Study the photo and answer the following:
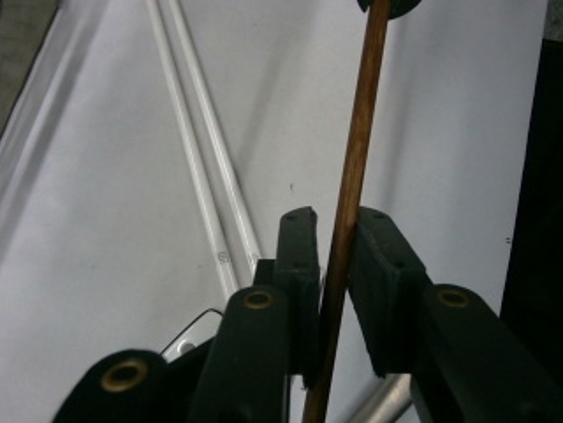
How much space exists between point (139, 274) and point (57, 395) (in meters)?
0.064

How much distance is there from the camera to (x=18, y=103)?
7.94 inches

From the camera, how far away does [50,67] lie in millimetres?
207

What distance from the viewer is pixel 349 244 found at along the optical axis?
0.095 meters

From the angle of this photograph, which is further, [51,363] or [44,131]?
[44,131]

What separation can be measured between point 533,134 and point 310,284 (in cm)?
23.6

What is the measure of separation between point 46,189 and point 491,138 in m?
0.227

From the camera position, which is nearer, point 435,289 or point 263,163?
point 435,289

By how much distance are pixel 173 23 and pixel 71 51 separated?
5.6 cm

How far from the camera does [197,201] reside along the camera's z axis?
0.625ft

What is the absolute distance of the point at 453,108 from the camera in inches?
7.68

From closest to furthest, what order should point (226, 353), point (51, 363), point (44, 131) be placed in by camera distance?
point (226, 353)
point (51, 363)
point (44, 131)

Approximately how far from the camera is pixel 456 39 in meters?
0.202

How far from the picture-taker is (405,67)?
200mm

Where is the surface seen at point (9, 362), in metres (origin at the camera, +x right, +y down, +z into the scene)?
(-0.124, 0.069, 0.180)

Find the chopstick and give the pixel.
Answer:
[359,133]

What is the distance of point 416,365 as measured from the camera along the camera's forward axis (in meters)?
0.074

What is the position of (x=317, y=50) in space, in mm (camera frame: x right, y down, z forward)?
(20, -87, 204)
